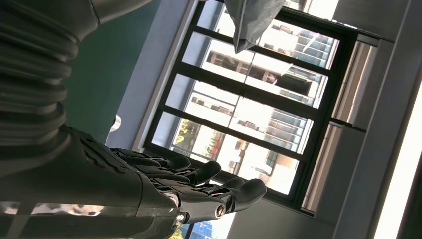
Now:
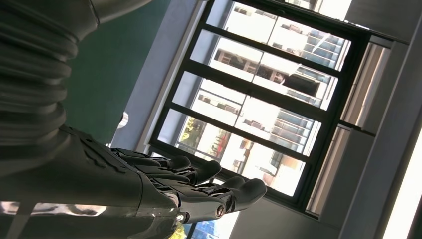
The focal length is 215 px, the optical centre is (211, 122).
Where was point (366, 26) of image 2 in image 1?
[353, 25]
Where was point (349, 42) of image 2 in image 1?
[338, 41]
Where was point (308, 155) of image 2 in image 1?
[302, 154]
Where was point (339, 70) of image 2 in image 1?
[329, 69]
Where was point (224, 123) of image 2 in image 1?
[218, 124]
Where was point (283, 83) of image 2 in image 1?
[275, 83]
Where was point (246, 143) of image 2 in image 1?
[241, 143]
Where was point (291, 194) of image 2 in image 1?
[287, 193]
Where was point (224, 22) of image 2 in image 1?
[215, 24]
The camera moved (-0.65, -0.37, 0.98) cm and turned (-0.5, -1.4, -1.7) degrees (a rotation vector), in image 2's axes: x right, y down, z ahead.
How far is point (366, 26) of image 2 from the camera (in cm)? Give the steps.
Same point in image 1: (353, 25)
Lens distortion: small
With the camera's turn undone = (353, 25) rotated by (0.5, 1.4, 1.7) degrees = (364, 25)
Parallax in x = 364 - 366 = -2 px, too small to triangulate
Estimated depth: about 247.6 cm
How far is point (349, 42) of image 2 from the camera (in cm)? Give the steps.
Same point in image 1: (338, 41)
Lens distortion: small
With the camera's turn undone = (338, 41) rotated by (0.5, 1.4, 1.7) degrees = (348, 42)
Parallax in x = 348 - 349 = -1 px, too small to triangulate
Estimated depth: about 260.3 cm
